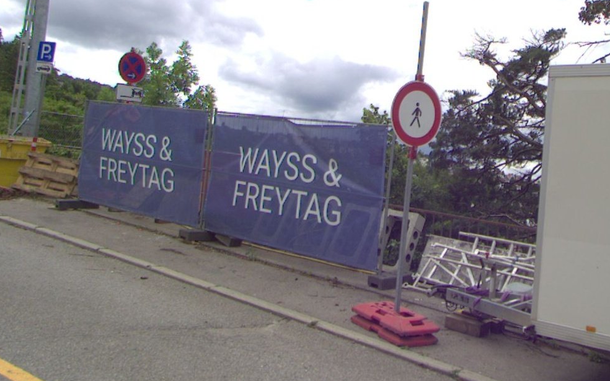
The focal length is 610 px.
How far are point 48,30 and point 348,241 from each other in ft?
43.2

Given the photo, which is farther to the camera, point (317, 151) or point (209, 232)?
point (209, 232)

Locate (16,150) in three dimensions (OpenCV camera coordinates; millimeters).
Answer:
(-5967, -824, 14187)

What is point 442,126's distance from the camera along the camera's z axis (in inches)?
225

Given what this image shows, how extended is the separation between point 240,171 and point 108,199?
133 inches

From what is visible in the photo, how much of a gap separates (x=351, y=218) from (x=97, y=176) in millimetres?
5835

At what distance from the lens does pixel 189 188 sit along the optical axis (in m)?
10.3

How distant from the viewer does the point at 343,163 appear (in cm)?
794

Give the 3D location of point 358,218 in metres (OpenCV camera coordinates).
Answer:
(0.69, 0.35, 7.81)

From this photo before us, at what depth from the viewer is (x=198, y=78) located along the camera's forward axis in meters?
16.8

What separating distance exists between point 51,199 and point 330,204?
7.48 metres

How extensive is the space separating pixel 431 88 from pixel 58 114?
50.2 feet

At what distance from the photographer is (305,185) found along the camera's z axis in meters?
8.42

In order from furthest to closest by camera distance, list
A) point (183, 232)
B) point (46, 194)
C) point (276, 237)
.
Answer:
point (46, 194), point (183, 232), point (276, 237)

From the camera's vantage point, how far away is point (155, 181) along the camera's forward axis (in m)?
10.7

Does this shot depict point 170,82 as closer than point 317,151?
No

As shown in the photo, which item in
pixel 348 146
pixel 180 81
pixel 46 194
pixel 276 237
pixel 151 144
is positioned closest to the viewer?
pixel 348 146

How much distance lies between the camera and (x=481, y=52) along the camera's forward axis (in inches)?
431

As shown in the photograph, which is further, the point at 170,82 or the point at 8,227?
the point at 170,82

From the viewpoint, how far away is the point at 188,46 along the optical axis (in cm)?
1655

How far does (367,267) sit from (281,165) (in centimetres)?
199

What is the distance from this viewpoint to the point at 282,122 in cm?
884

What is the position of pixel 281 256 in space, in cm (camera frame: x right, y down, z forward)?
(-31, 92, 918)
